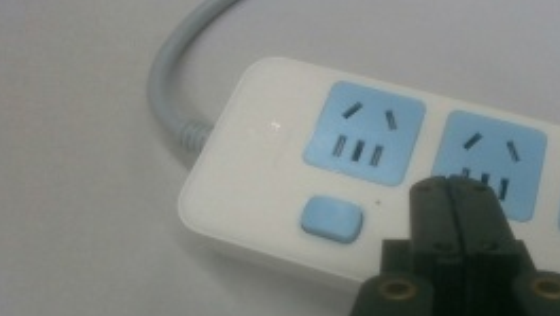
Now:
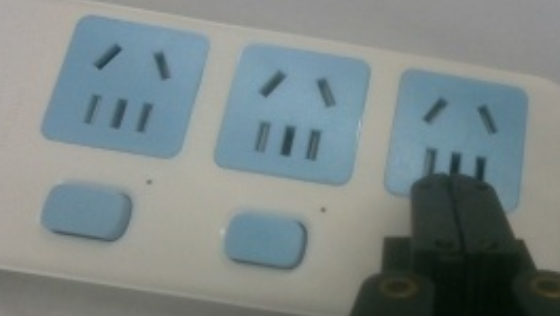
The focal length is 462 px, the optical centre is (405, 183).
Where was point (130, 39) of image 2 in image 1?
[368, 99]
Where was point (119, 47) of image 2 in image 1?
[361, 104]
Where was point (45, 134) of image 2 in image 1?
[305, 160]
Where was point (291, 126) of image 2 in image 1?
[486, 173]
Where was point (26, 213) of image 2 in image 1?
[288, 215]
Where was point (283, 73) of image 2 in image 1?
[480, 134]
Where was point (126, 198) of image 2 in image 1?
[360, 212]
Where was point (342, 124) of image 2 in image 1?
[525, 176]
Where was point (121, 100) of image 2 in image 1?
[360, 142]
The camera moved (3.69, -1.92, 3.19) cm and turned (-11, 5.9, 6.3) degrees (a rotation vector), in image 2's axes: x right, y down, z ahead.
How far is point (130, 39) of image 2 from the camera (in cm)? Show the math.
Match in image 1: (368, 99)
Lens distortion: small
Without the rotation = (368, 99) rotated by (11, -5.9, -6.3) degrees = (301, 9)
Parallax in x = 301 - 130 = 171 px
Pixels from centre = 301 - 405 = -104 px
Depth = (focal length * move right - pixels from centre * move ahead) / parallax = (462 * 3.69 - (-104) * 3.19) / 171 = (1704.78 - (-331.76)) / 171 = 2036.54 / 171 = 11.9 cm
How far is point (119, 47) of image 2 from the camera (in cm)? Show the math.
Match in image 1: (361, 104)
Lens distortion: small
Without the rotation = (361, 104) rotated by (11, -5.9, -6.3) degrees = (294, 15)
Parallax in x = 294 - 119 = 175 px
Pixels from centre = 294 - 405 = -111 px
Depth = (focal length * move right - pixels from centre * move ahead) / parallax = (462 * 3.69 - (-111) * 3.19) / 175 = (1704.78 - (-354.09)) / 175 = 2058.87 / 175 = 11.8 cm
